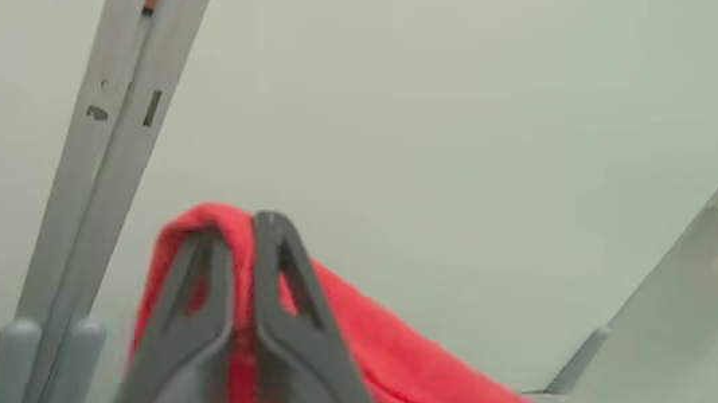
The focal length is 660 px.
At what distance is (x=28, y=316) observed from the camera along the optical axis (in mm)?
577

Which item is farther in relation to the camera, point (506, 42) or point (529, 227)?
point (529, 227)

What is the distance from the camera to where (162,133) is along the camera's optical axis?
55.3 cm

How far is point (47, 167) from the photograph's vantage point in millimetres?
508

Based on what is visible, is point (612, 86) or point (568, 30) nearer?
point (568, 30)

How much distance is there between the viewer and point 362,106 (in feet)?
2.173

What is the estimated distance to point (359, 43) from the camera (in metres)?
0.618

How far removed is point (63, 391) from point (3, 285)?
160 mm

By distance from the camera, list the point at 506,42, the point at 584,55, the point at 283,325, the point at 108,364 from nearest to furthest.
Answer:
the point at 283,325 → the point at 108,364 → the point at 506,42 → the point at 584,55

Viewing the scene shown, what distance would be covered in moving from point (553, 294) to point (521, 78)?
43.4 centimetres

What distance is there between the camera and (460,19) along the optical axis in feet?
2.207

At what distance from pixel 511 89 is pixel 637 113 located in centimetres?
24.8

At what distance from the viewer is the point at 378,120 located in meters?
0.683

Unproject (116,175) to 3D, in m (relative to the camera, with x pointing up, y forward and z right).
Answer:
(0.023, 0.549, -0.210)

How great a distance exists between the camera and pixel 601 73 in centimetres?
84.3

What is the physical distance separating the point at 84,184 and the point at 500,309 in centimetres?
67.8

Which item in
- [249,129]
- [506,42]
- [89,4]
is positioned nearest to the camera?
[89,4]

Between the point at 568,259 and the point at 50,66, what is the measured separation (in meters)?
0.813

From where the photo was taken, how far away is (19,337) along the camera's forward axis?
0.580 m

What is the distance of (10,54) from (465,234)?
1.957 ft

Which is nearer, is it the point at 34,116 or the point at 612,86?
the point at 34,116

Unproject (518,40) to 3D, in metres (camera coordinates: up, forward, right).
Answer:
(0.168, 0.733, 0.162)

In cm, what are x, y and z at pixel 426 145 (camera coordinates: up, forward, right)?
(6.1, 74.5, 7.1)
